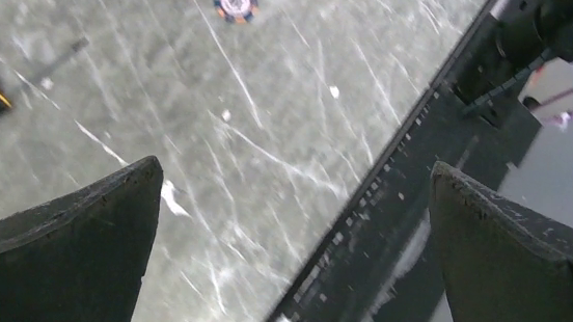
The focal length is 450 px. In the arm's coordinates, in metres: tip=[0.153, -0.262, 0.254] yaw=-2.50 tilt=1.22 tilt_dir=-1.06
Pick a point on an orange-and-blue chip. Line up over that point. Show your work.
Orange-and-blue chip: at (236, 3)
Going straight down, the gripper lands at: (204, 218)
Gap right in the picture ≈ 0.010 m
Gap up in the picture ≈ 0.196 m
Picture right, in the arm's axes = (cos(yaw), sin(yaw)) = (cos(-2.50), sin(-2.50)) = (-0.801, -0.598)
Picture up, in the arm's axes = (-sin(yaw), cos(yaw)) = (0.598, -0.801)
Move = gap right × picture right + gap up × picture up = 0.010 × (-0.801, -0.598) + 0.196 × (0.598, -0.801) = (0.109, -0.163) m
New position = tip + move = (0.153, -0.262) + (0.109, -0.163) = (0.262, -0.425) m
Length of the move = √(0.109² + (-0.163)²) = 0.196 m
Lined up before the move (within 0.02 m)? 0.196 ≥ 0.02, so no
